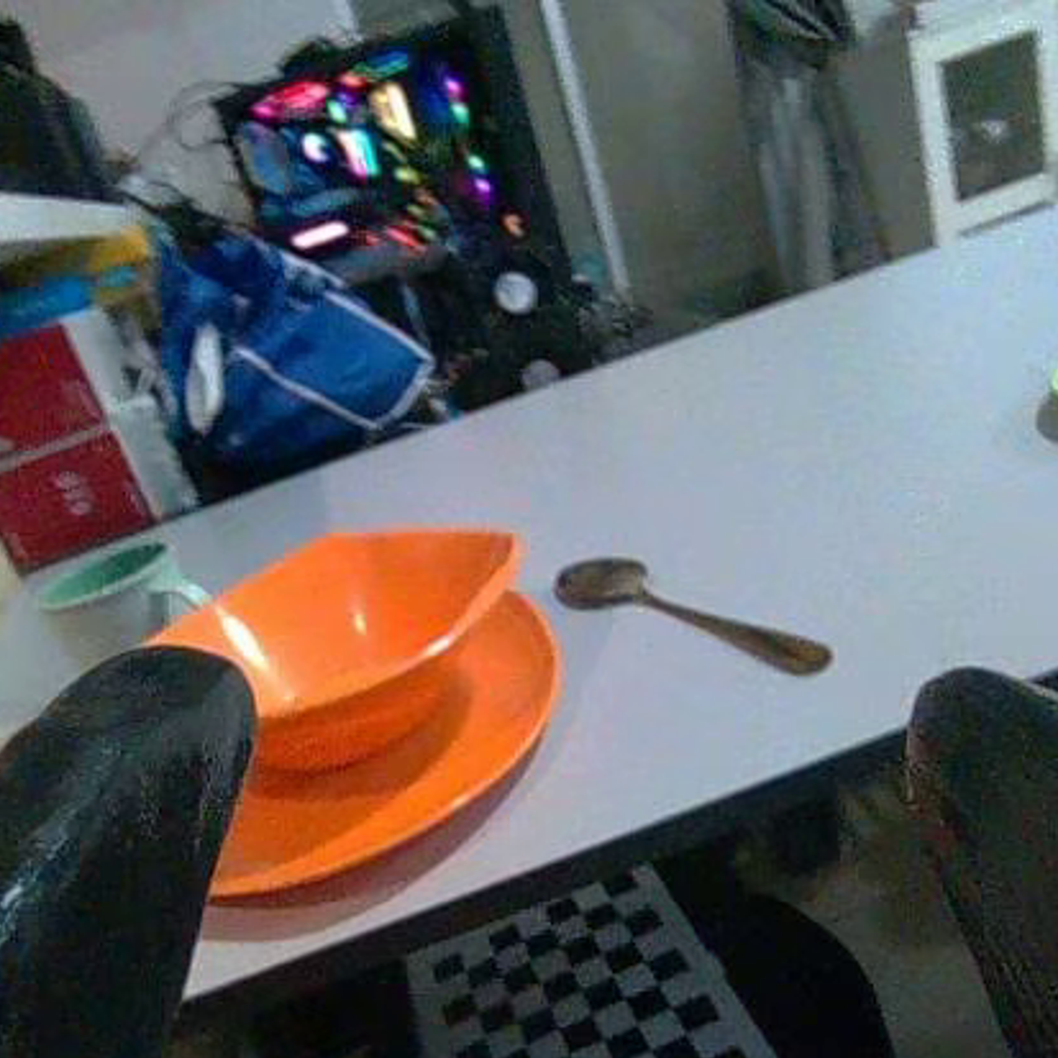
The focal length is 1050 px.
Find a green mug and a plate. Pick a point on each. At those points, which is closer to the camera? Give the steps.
Green mug: at (116, 600), depth ≈ 55.2 cm
Plate: at (303, 826), depth ≈ 41.7 cm
Depths: 41.7 < 55.2
Closer to the camera: plate
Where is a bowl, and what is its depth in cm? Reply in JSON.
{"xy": [344, 634], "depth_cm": 51.5}
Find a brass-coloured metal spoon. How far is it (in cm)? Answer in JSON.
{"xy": [595, 582], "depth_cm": 54.1}
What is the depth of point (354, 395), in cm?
109.8
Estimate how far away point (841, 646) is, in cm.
42.8
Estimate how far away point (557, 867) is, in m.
0.360
